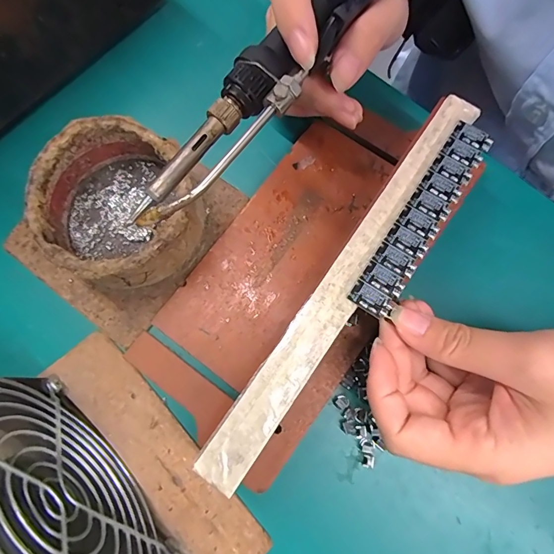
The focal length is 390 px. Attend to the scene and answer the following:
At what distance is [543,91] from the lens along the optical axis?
203 mm

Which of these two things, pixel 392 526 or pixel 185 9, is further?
pixel 185 9

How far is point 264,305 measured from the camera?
214mm

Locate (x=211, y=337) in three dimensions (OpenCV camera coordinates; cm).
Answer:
(-3.5, 3.3, 21.1)

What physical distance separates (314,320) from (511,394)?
83 mm

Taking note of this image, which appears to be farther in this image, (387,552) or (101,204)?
(101,204)

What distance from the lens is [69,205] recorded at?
0.753 feet

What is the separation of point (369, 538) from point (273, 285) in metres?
0.136

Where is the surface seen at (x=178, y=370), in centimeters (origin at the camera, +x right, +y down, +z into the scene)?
(-5.3, 5.0, 20.9)

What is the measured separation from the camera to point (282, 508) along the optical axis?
197 mm

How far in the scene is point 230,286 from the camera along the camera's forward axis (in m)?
0.217

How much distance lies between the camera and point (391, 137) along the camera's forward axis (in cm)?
23.6

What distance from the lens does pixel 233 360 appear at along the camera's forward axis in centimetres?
20.7

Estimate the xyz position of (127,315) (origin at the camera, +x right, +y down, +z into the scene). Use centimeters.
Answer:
(-8.3, 2.1, 21.9)

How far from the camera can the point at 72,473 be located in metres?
0.156

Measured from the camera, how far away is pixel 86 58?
25.0 centimetres

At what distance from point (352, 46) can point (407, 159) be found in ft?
0.192

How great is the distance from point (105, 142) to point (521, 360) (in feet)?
0.743

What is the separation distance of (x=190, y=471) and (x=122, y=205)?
149mm

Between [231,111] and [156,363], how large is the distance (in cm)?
13.2
